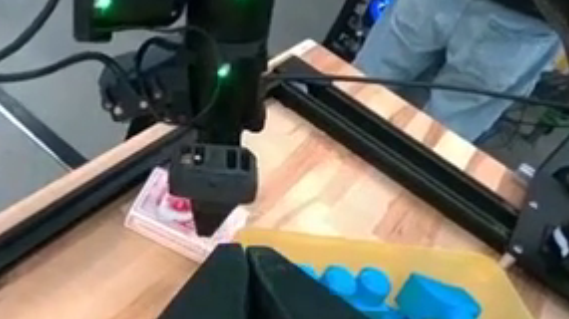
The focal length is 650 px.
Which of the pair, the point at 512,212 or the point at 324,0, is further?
the point at 324,0

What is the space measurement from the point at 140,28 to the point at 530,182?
0.603 meters

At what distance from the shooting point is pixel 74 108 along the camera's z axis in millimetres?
1968

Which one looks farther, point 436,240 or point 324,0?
point 324,0

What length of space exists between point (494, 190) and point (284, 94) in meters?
0.277

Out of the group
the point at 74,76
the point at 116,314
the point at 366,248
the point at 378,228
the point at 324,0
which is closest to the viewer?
the point at 116,314

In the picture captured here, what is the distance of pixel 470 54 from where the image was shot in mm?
1464

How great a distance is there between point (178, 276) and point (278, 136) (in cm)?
25.4

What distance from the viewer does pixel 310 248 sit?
501mm

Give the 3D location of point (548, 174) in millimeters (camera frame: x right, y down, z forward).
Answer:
(320, 19, 850)

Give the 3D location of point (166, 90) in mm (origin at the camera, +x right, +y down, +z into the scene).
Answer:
(-83, -48, 445)

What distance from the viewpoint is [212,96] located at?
1.456ft

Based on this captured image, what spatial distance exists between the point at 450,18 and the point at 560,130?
1.798 m

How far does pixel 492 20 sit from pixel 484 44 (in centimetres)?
5.3

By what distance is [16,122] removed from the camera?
1802mm

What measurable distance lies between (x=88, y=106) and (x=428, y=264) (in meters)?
1.638

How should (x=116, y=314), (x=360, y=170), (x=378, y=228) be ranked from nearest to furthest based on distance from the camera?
(x=116, y=314) < (x=378, y=228) < (x=360, y=170)

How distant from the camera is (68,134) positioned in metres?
1.867

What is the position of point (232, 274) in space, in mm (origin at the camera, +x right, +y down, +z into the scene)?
(-8, 16, 91)

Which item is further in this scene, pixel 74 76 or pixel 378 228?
pixel 74 76

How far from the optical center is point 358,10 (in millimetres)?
2685

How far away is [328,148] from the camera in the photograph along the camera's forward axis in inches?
29.15

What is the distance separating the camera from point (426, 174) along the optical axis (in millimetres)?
764
